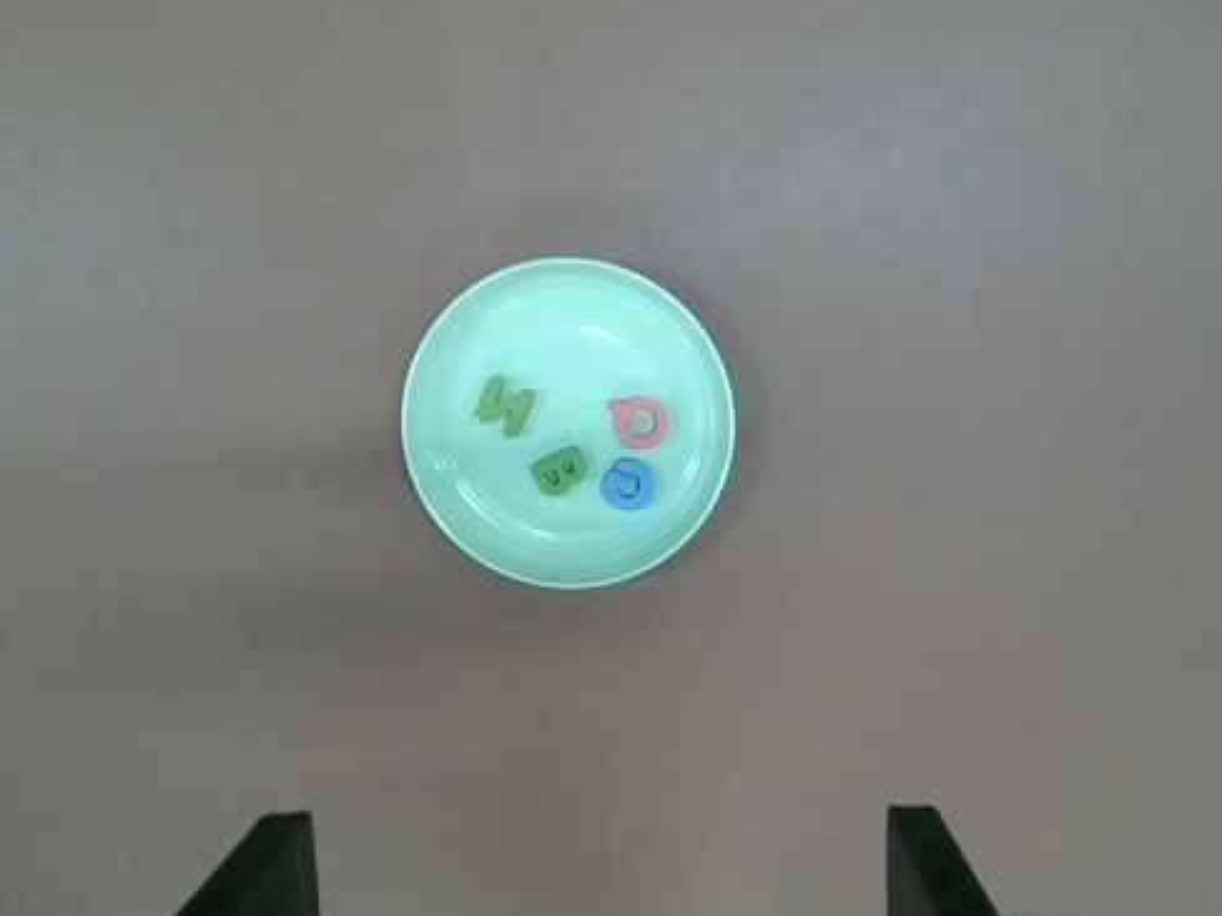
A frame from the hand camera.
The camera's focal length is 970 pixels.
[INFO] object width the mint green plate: 19.7 centimetres
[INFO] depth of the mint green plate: 59.5 centimetres
